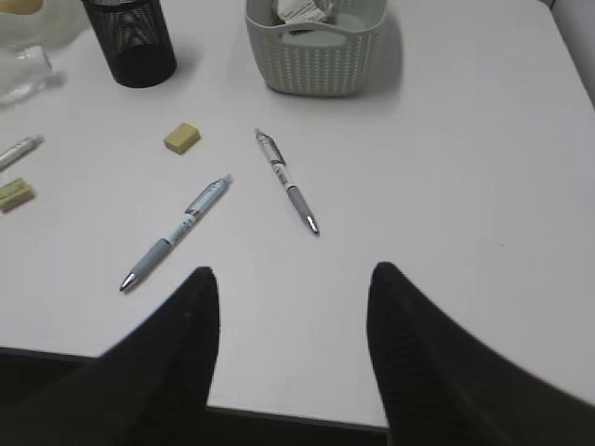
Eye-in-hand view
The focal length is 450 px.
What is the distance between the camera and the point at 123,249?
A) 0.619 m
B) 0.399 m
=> B)
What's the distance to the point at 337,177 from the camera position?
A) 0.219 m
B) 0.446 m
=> B)
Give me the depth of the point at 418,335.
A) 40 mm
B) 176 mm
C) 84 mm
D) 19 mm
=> C)
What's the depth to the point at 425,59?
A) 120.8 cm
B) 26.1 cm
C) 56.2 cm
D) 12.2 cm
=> C)
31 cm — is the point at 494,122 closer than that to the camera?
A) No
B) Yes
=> A)
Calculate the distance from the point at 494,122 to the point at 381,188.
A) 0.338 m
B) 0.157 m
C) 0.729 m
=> B)
